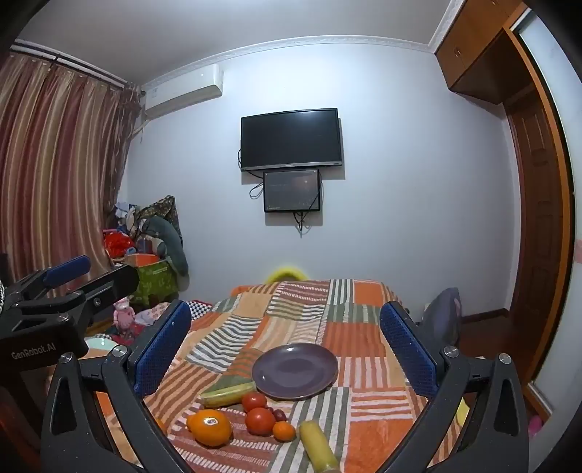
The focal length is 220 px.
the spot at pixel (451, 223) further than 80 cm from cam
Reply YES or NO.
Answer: YES.
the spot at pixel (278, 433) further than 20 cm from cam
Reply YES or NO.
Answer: YES.
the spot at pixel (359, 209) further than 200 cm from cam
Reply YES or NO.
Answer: NO.
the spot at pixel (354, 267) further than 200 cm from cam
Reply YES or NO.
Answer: NO.
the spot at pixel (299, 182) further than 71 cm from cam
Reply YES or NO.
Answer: YES.
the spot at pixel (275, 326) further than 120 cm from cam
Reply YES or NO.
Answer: NO.
